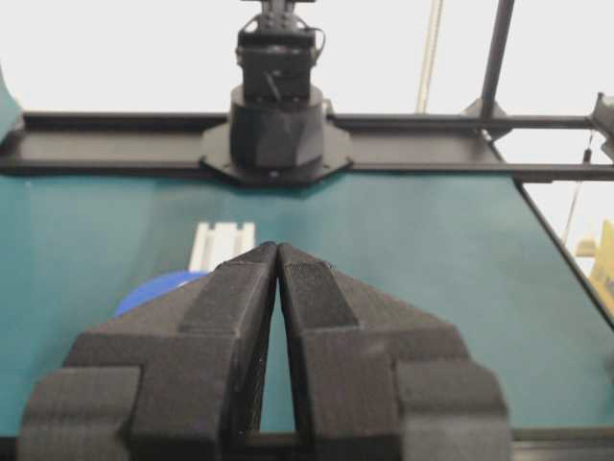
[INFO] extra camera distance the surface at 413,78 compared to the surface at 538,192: 22.2 inches
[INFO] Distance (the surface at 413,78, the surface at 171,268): 38.9 inches
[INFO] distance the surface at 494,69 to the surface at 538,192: 7.8 inches
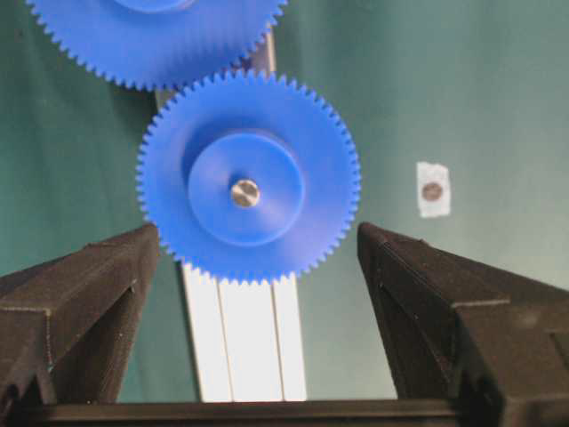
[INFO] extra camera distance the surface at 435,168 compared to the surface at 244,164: 4.6 inches
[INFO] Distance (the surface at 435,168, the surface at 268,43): 4.7 inches
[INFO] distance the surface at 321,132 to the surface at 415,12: 5.1 inches
